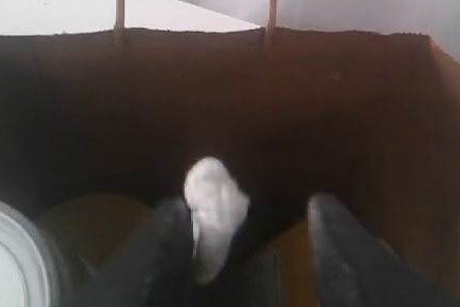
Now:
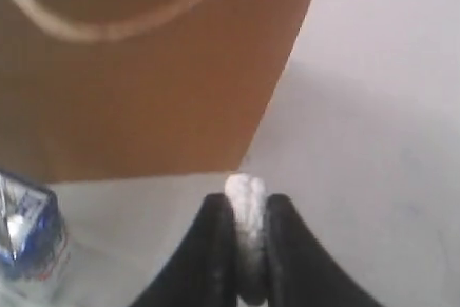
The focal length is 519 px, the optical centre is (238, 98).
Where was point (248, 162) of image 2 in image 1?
out of view
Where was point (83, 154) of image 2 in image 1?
out of view
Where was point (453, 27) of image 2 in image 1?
out of view
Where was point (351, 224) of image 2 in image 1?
out of view
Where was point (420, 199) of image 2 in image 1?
out of view
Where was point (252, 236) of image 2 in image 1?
moved
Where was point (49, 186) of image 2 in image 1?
out of view
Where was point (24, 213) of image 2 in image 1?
out of view
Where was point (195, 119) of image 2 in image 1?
out of view
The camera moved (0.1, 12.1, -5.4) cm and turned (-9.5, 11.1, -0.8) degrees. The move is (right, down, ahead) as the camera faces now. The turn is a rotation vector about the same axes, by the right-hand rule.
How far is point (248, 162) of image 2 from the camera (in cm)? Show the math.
Same point in image 1: out of view, so can't triangulate
Depth by eye: about 45.6 cm
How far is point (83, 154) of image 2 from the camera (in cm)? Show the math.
Same point in image 1: out of view, so can't triangulate
Depth by eye: about 37.4 cm
